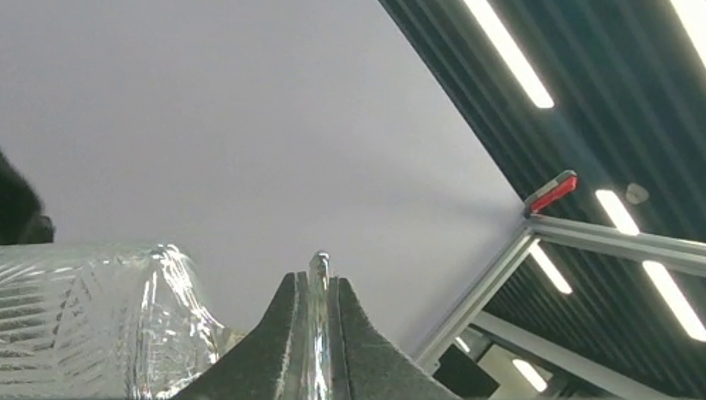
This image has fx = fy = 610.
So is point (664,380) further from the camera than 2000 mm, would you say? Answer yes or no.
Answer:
yes
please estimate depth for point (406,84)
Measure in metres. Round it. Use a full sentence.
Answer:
Point (406,84) has a depth from the camera of 0.97 m.
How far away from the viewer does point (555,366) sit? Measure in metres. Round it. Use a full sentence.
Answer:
The camera sees point (555,366) at a depth of 4.83 m.
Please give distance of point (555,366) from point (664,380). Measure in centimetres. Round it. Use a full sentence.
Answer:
From point (555,366) to point (664,380) it is 77 cm.
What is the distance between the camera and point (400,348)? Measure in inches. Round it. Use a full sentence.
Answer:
Looking through the camera, point (400,348) is about 40 in away.
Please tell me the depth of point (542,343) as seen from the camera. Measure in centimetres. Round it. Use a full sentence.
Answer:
Point (542,343) lies at roughly 520 cm from the camera.
